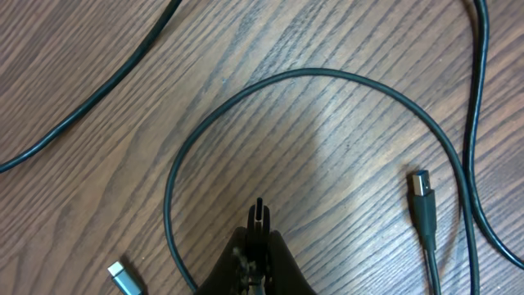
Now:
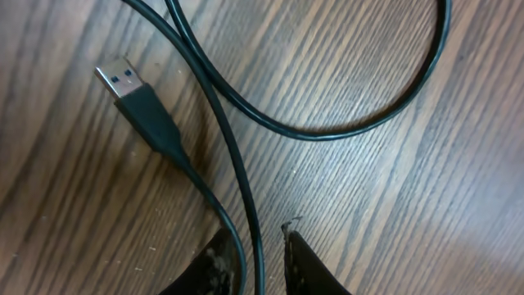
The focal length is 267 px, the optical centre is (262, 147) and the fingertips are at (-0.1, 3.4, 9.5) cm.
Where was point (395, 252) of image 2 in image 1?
out of view
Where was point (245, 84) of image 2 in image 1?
[490, 211]
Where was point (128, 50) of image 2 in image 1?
[426, 165]
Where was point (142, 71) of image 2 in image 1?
[430, 180]
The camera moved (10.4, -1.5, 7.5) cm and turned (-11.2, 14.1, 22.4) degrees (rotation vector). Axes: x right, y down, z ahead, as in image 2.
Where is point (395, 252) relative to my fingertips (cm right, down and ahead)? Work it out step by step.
Same point in image 1: out of view, so can't triangulate
Depth by eye ≈ 16.9 cm
Right of the camera = (x - centre x) × depth / focal length = (395 - 262) × 16.9 / 267 = 8.4 cm
Down from the camera = (y - centre y) × depth / focal length = (252 - 147) × 16.9 / 267 = 6.6 cm
Offset = (right, down, depth) - fingertips = (8.4, 6.6, 16.9) - (-0.1, 3.4, 9.5) = (8.5, 3.2, 7.4) cm
If I closed now, would that point be between the fingertips? no
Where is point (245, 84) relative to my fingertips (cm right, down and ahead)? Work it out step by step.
Same point in image 1: (490, 211)
Lens distortion: small
Corrected for the turn = (490, 211) rotated by (11.2, -14.1, -22.4) degrees = (393, 87)
Shift in x = 393 - 245 = 148 px
Pixels from centre = 393 - 262 = 131 px
Depth = (focal length × move right - pixels from centre × move ahead) / shift = (267 × 10.4 - 131 × 7.5) / 148 = (2776.8 - 982.5) / 148 = 1794.3 / 148 = 12.1 cm
Right of the camera = (x - centre x) × depth / focal length = (245 - 262) × 12.1 / 267 = -0.8 cm
Down from the camera = (y - centre y) × depth / focal length = (84 - 147) × 12.1 / 267 = -2.9 cm
Offset = (right, down, depth) - fingertips = (-0.8, -2.9, 12.1) - (-0.1, 3.4, 9.5) = (-0.7, -6.3, 2.6) cm
If I closed now, would that point be between the fingertips? no
